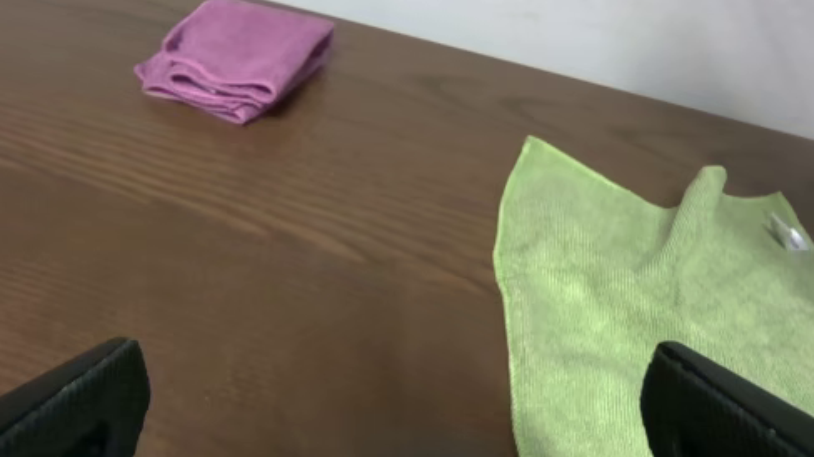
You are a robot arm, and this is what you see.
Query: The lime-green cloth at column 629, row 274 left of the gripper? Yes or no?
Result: No.
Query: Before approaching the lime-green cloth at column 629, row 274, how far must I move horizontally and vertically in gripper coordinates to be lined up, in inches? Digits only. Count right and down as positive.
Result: [6.4, 5.9]
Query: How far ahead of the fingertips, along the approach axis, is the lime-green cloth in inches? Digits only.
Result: 9.1
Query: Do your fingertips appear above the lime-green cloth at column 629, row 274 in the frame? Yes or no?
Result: No.
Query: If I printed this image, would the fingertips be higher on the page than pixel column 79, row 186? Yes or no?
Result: No.
